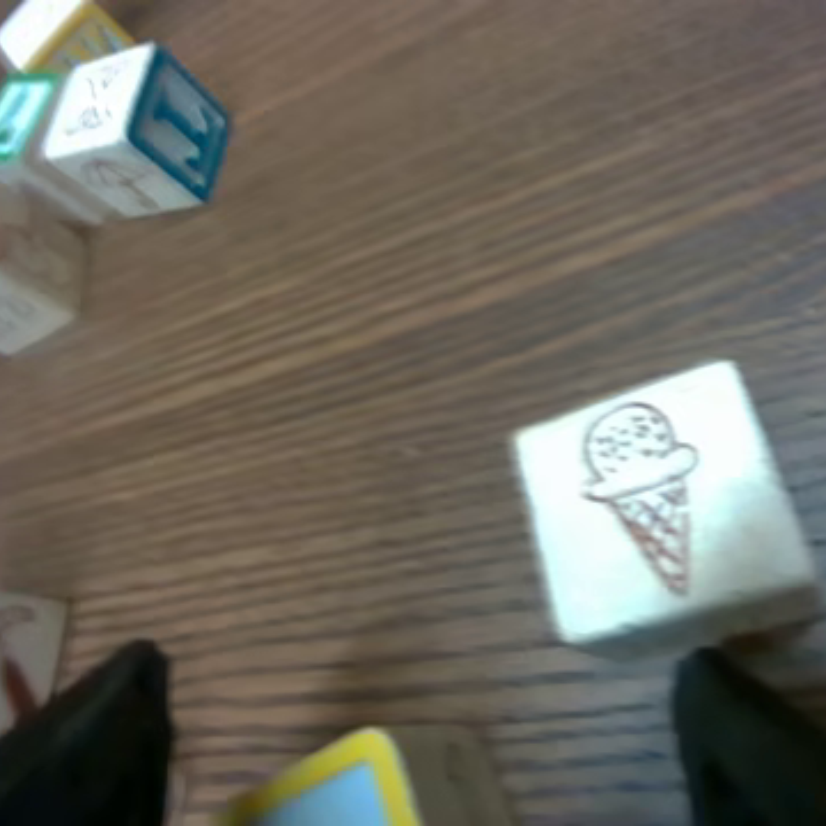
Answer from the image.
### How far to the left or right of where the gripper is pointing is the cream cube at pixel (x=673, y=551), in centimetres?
right by 2.7 cm

